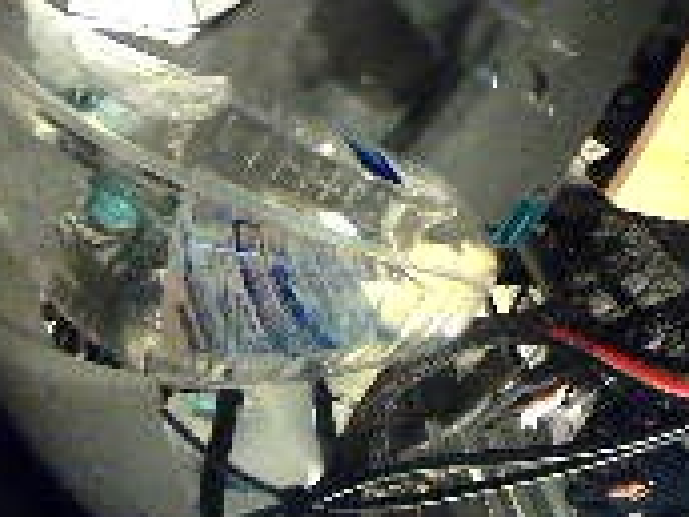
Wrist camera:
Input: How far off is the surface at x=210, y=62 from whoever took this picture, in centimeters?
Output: The depth is 24.1 cm.
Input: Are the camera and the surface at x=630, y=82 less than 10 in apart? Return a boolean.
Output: False
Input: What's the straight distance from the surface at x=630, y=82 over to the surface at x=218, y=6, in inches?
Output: Looks like 54.6 in.
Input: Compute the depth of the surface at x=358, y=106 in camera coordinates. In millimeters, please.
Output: 255 mm, roughly.
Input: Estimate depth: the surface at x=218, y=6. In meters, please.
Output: Roughly 0.177 m from the viewpoint.
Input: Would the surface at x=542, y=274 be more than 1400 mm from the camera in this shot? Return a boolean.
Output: False
